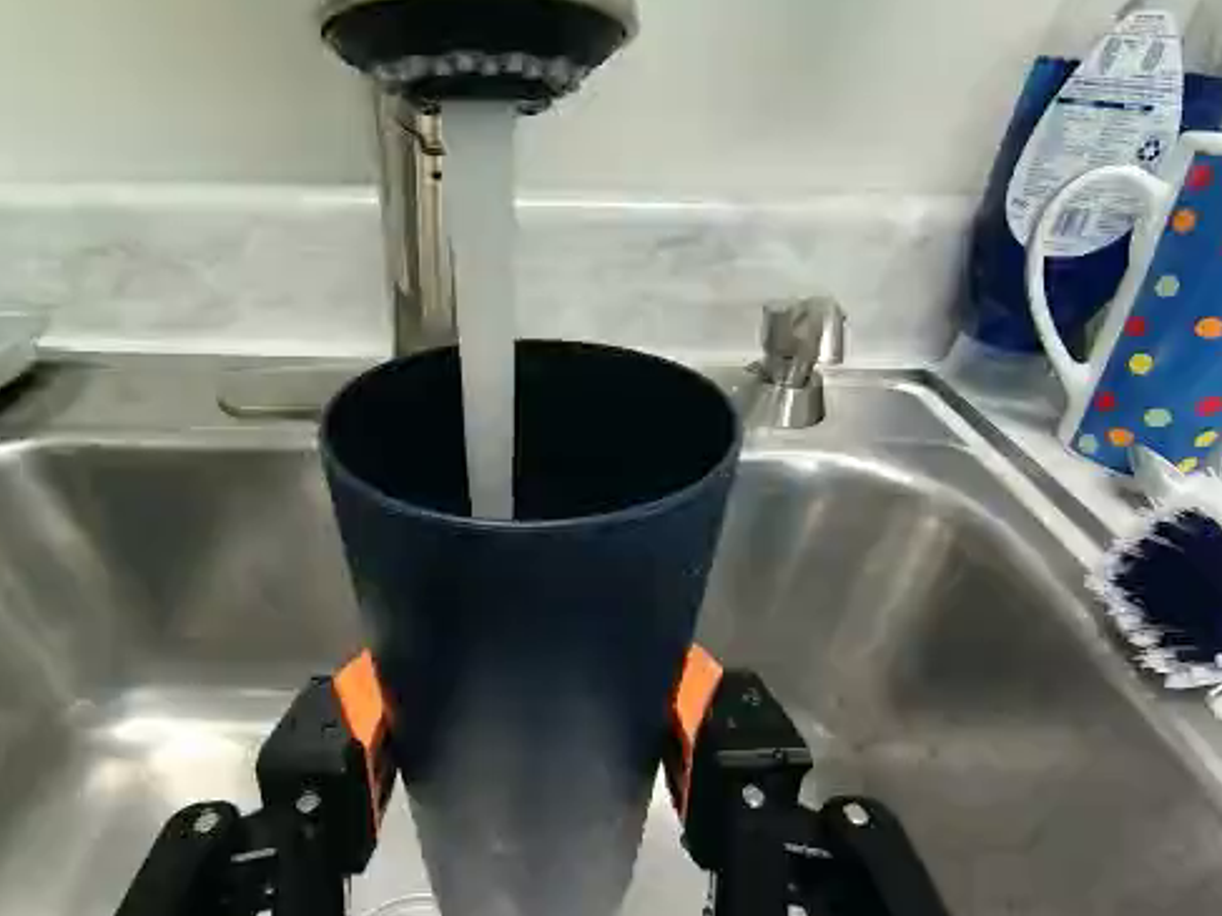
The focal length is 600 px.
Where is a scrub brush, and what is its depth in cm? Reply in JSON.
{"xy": [1200, 585], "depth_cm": 19.0}
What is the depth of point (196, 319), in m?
0.394
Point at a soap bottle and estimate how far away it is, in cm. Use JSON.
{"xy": [1158, 28], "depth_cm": 24.6}
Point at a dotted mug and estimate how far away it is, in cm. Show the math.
Position in the image: (1200, 330)
Endpoints: (1165, 169), (1165, 458)
Span in pixels = 458 - 169 = 289 px
Actual span ≈ 12.9 cm
Distance = focal length * actual span / span in pixels = 600 * 12.9 / 289 = 26.8 cm
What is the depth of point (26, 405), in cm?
33.9
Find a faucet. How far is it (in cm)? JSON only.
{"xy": [498, 8], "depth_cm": 7.7}
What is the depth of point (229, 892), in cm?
11.2
